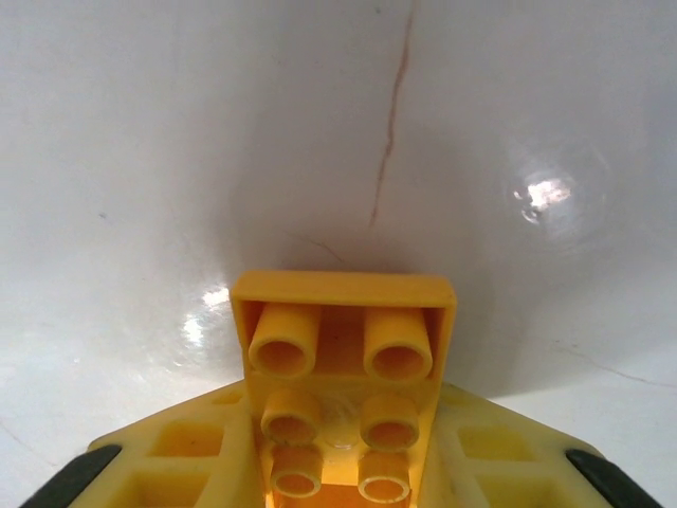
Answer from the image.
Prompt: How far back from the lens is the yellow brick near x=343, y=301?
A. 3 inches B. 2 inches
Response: B. 2 inches

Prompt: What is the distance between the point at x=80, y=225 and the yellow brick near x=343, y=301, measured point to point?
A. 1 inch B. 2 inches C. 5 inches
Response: B. 2 inches

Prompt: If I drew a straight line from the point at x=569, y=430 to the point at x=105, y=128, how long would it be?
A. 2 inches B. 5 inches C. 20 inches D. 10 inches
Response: B. 5 inches

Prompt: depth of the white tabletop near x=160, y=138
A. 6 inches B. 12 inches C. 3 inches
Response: C. 3 inches

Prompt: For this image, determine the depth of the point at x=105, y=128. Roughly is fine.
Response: 3 inches

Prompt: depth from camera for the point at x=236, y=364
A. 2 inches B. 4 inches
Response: B. 4 inches

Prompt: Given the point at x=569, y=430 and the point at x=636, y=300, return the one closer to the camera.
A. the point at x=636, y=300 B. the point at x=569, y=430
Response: A. the point at x=636, y=300

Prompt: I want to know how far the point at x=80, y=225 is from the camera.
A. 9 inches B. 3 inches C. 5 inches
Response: B. 3 inches

